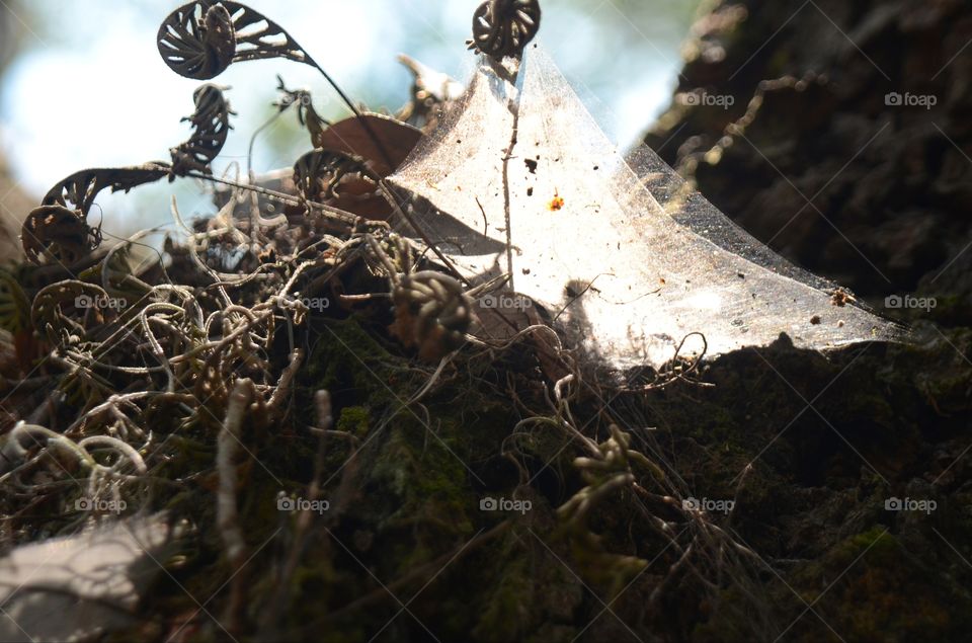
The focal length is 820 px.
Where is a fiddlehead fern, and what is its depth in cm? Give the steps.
Location: (73, 209)
Edges: (24, 253), (165, 163)
Span in the image = √((165 - 24)² + (253 - 163)²) = 167 px
Actual span ≈ 3.0 cm
Depth = focal length · actual span / span in the image = 820 · 3.0 / 167 = 14.7 cm
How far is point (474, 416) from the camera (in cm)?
12.5
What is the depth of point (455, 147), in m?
0.151
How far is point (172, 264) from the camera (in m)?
0.153
